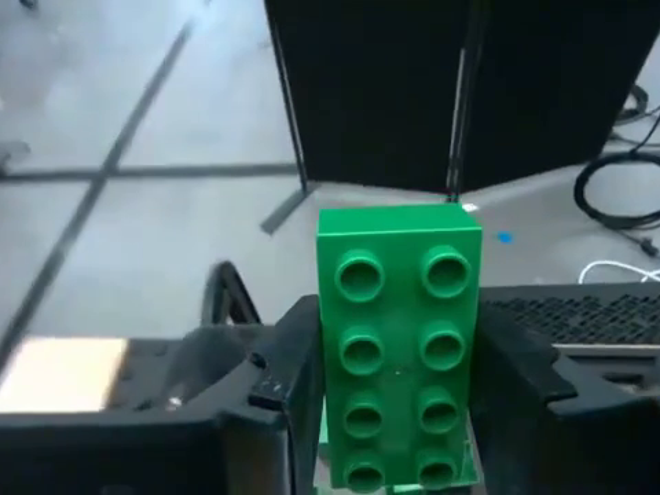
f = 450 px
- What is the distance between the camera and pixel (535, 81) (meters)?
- 1.18 metres
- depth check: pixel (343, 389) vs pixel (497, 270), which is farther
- pixel (497, 270)
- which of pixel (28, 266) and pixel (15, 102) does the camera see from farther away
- pixel (15, 102)
